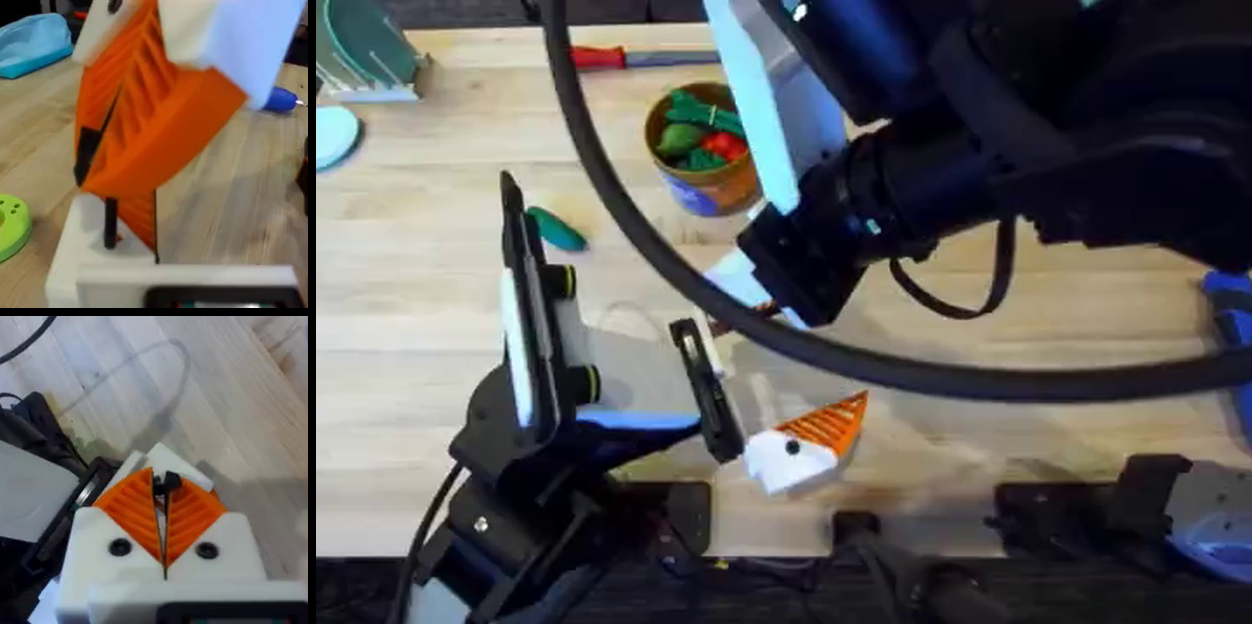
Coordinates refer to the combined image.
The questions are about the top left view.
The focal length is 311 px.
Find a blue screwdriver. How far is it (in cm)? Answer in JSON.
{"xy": [279, 98], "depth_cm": 59.1}
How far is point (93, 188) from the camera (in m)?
0.124
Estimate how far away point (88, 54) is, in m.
0.157
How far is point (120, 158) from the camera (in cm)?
11.6
